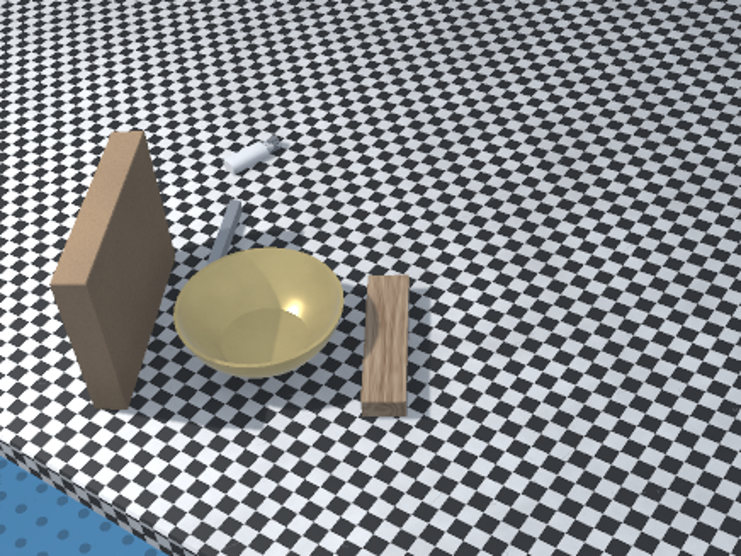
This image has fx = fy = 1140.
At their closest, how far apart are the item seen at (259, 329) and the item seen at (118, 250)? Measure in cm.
Approximately 2.8 cm.
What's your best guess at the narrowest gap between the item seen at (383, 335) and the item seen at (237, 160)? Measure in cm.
Approximately 19.3 cm.
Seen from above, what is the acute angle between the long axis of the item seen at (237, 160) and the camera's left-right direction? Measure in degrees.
Approximately 39°.
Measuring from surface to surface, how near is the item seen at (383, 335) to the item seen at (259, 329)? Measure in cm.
Approximately 2.1 cm.
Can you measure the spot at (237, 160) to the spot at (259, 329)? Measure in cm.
Approximately 20.4 cm.
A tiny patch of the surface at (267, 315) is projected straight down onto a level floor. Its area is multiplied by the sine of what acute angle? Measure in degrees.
Approximately 86°.
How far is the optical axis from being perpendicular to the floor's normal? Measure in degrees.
Approximately 42°.
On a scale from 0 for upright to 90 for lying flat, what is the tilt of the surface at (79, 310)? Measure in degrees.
Approximately 0°.
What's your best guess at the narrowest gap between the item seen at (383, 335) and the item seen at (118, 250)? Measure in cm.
Approximately 16.3 cm.
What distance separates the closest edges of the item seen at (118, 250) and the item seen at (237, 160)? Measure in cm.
Approximately 11.0 cm.
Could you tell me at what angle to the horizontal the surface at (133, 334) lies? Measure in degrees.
Approximately 90°.
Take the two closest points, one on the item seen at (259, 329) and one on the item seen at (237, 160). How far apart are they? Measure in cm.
Approximately 15.1 cm.
